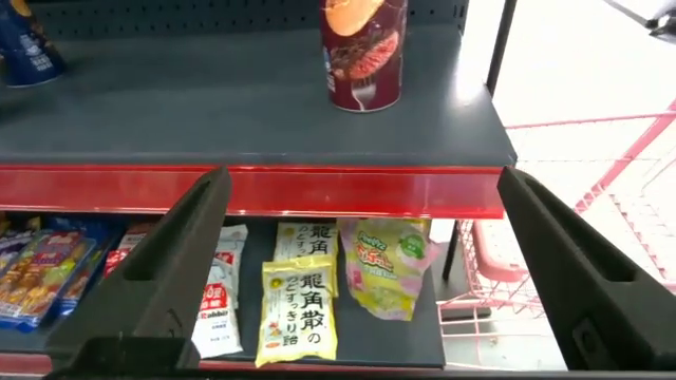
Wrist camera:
Question: Calculate the distance from the point at [32, 51] to the point at [222, 31]. Give it in millimetres.
Answer: 225 millimeters

Question: i need the depth for the point at [32, 51]
Give it in millimetres.
Answer: 401 millimeters

Question: Work out how far the point at [152, 325] is from the camera's viewpoint. Give it in millimetres.
Answer: 71 millimeters

Question: Which is nearest the camera out of the point at [404, 320] and the point at [119, 314]?
Answer: the point at [119, 314]

